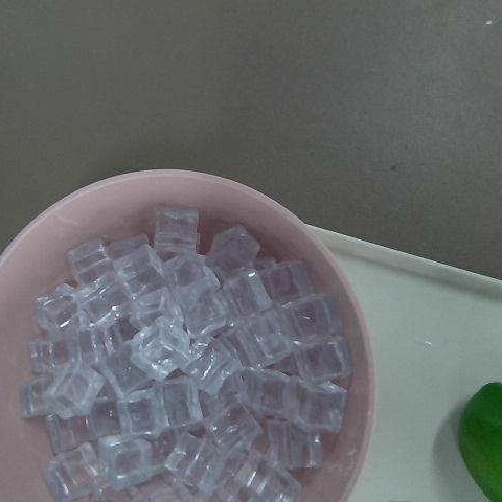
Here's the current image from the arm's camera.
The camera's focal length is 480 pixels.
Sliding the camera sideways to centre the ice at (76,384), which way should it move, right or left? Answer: Left
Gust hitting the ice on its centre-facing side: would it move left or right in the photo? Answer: Left
